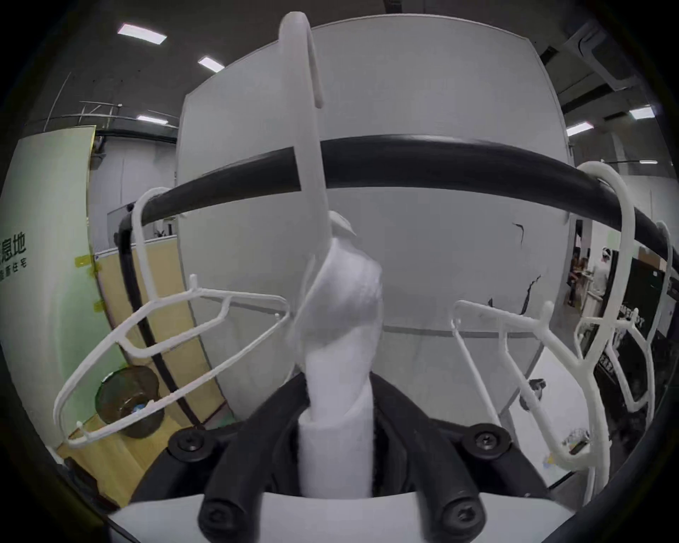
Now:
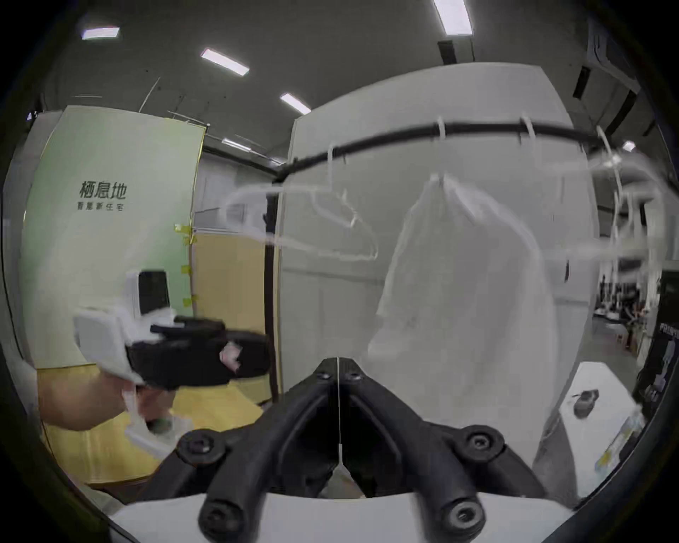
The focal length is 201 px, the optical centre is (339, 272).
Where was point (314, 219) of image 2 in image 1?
[207, 232]
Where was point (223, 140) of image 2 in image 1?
[137, 119]
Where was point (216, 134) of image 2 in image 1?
[129, 114]
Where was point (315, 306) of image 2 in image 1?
[231, 334]
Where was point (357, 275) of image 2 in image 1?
[265, 306]
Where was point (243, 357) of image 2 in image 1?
moved
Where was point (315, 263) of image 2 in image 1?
[219, 288]
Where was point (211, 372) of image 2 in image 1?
moved
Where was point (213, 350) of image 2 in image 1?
moved
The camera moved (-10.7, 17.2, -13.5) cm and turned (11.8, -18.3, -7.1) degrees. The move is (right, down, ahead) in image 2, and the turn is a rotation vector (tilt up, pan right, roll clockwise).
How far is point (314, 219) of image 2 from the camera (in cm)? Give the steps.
In image 1: (207, 232)
Lens distortion: too large to triangulate
Estimated depth ≈ 77.6 cm
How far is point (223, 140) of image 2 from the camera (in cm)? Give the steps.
In image 1: (137, 119)
Lens distortion: too large to triangulate
Estimated depth ≈ 445.7 cm
